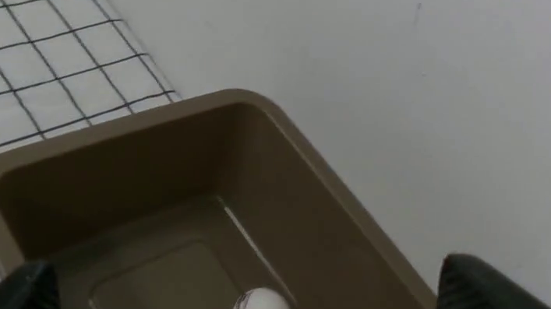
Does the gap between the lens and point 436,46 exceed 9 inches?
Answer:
Yes
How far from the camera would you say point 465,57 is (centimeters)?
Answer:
39 centimeters
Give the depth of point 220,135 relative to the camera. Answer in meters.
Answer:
0.52 meters
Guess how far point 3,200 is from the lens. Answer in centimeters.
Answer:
42 centimeters
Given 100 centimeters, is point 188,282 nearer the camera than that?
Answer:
Yes
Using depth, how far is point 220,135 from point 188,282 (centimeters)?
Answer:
11 centimeters
